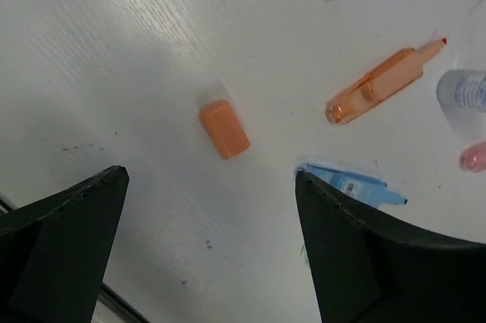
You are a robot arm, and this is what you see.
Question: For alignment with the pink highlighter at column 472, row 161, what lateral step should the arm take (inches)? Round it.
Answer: 9 right

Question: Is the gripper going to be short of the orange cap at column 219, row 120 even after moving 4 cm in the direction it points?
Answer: yes

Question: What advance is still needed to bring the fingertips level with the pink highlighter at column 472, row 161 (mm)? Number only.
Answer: 91

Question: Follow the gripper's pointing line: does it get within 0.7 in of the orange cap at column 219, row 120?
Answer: no

